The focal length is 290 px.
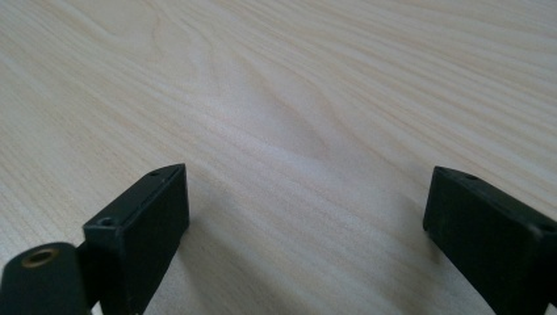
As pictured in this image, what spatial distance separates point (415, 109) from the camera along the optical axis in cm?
12.6

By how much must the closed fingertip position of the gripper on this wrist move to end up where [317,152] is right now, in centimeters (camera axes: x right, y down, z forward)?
(0.7, -0.8, 0.4)

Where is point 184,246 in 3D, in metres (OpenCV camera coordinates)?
(-0.033, 0.031, 0.100)

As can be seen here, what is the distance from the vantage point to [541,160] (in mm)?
114

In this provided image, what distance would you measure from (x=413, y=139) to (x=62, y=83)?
6.41 inches

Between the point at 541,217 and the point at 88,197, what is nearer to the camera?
the point at 541,217

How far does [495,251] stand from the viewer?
0.06 meters

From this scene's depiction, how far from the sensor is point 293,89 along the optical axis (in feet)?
0.43

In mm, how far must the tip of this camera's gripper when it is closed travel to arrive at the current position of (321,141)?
18

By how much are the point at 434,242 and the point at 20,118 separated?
0.576 ft

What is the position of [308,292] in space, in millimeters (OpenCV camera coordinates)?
(10, 44, 92)

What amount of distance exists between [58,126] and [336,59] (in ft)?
0.43

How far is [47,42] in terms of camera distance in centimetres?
14.9

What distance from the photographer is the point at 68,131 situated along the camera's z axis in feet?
0.40

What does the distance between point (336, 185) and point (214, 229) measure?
0.05 m

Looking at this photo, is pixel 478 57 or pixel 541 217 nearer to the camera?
pixel 541 217

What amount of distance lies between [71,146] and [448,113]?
0.534ft

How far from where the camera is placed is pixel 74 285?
4.6 cm

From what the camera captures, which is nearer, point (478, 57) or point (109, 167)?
point (109, 167)

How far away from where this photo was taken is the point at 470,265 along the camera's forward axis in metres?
0.07

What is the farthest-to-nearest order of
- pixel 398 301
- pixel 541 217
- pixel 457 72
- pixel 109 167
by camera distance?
1. pixel 457 72
2. pixel 109 167
3. pixel 398 301
4. pixel 541 217

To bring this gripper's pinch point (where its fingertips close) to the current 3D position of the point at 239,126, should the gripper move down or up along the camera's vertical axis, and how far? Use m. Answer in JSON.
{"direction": "up", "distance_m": 0.020}

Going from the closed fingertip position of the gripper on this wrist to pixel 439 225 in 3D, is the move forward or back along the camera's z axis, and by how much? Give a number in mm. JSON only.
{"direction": "back", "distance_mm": 31}

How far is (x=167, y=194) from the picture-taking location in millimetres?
73

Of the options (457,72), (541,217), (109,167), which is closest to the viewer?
(541,217)

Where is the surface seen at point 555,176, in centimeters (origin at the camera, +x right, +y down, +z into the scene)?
(10.8, 0.8, 11.1)
